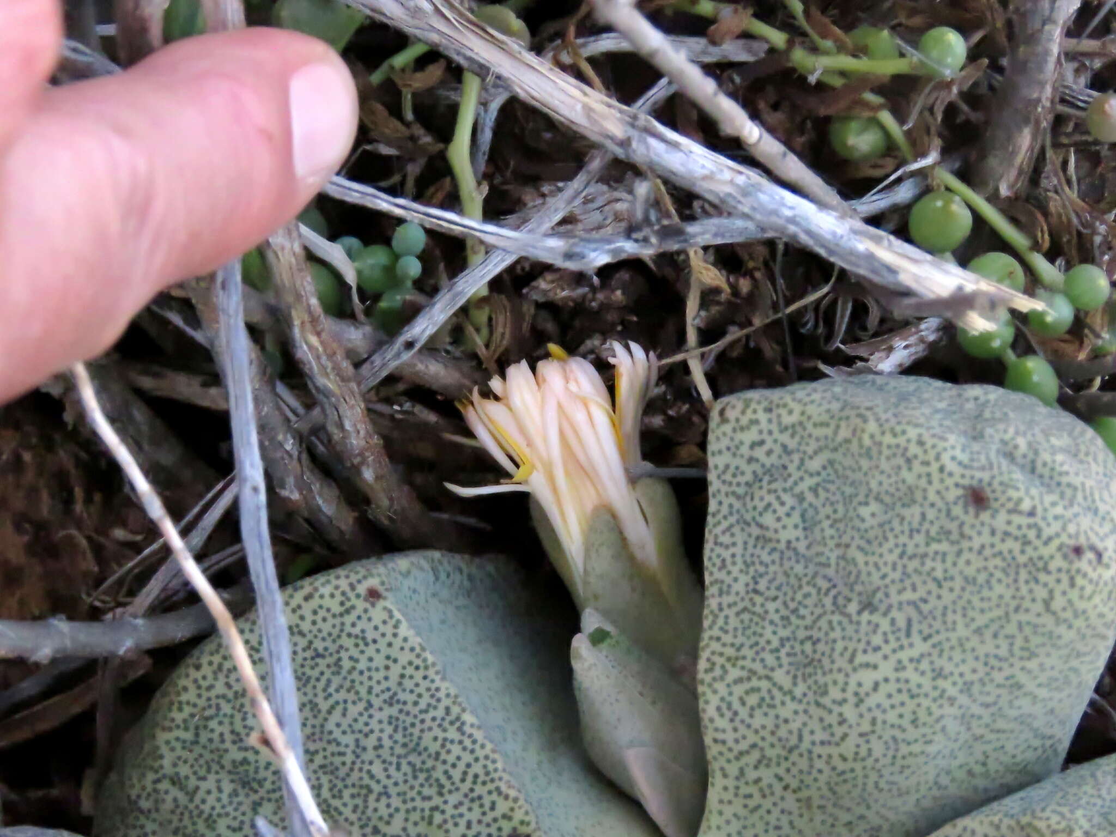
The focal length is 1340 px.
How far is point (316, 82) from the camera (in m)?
0.110
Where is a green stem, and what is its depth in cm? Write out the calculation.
Position in the image: (466, 162)
Endpoints: (463, 73), (470, 265)
Size in pixels = sqrt((470 - 463)^2 + (265 - 73)^2) = 192 px
Actual size ≈ 2.0 cm
Distance = focal length * actual size / size in pixels = 1340 * 2.0 / 192 = 14.0 cm
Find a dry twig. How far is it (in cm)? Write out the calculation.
Position in the image: (346, 403)
Endpoints: (270, 238), (413, 544)
Size in pixels = sqrt((413 - 270)^2 + (544 - 238)^2) = 338 px
Actual size ≈ 3.5 cm
Distance = focal length * actual size / size in pixels = 1340 * 3.5 / 338 = 13.9 cm
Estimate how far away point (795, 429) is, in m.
0.131
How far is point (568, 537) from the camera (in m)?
0.147
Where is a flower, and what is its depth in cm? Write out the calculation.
Position in the image: (569, 446)
Endpoints: (540, 363), (649, 568)
Size in pixels = sqrt((649 - 540)^2 + (568 - 363)^2) = 232 px
Actual size ≈ 2.5 cm
Distance = focal length * actual size / size in pixels = 1340 * 2.5 / 232 = 14.4 cm
